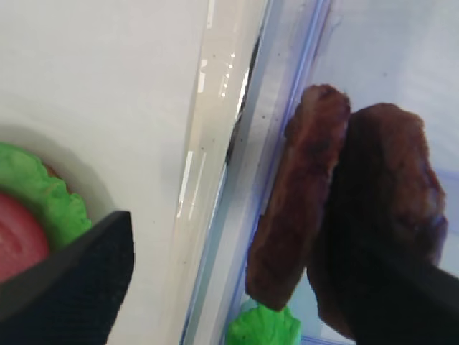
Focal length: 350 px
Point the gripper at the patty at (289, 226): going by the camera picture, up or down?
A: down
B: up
B
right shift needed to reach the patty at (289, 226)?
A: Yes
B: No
A
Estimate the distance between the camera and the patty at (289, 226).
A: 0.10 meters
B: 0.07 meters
A
